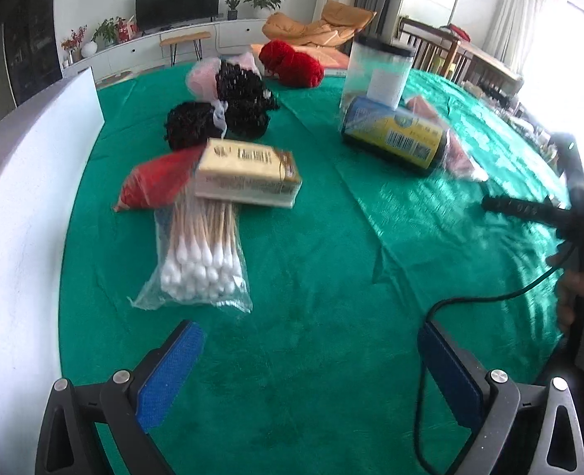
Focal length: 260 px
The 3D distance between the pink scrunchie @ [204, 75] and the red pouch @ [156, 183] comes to 0.186 m.
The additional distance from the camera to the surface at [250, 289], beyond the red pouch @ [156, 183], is 0.036 m.
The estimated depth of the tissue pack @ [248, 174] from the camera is 0.168 m.
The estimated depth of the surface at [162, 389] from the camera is 0.068 m.
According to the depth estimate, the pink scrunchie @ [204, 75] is 0.230 m from the camera.
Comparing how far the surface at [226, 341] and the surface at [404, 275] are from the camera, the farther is the surface at [404, 275].
